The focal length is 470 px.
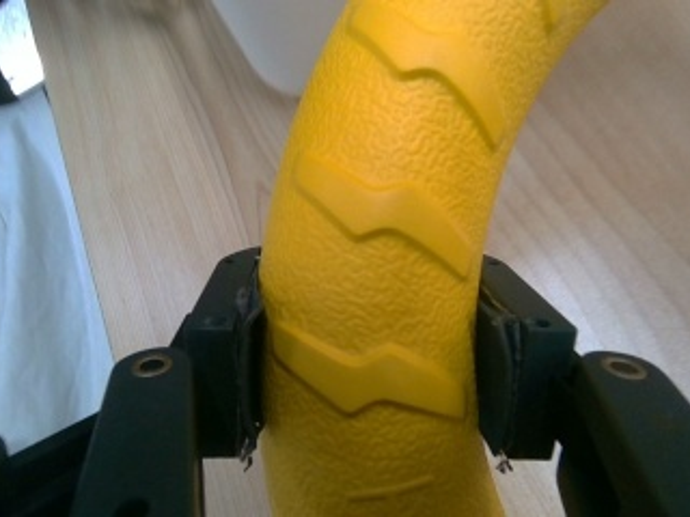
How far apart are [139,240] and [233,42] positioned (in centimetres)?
12.6

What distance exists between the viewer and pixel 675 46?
209mm

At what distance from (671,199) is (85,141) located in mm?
296

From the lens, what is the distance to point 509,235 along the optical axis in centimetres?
20.0

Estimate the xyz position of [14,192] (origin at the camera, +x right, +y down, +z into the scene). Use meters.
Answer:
(-0.240, -0.048, 0.325)

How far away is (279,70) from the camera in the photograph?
21.5 cm

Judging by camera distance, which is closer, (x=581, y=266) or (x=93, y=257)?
(x=581, y=266)

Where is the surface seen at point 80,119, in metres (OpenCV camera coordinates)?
(-0.160, -0.084, 0.273)

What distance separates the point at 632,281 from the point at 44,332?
1.054 ft

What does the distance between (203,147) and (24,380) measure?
181 mm

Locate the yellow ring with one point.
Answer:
[380,216]

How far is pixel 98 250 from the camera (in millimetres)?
242

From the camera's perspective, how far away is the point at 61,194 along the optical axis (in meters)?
0.335

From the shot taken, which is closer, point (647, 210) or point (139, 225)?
point (647, 210)

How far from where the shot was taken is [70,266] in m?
0.309

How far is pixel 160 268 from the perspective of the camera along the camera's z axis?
0.757 ft

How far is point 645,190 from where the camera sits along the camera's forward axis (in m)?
0.194
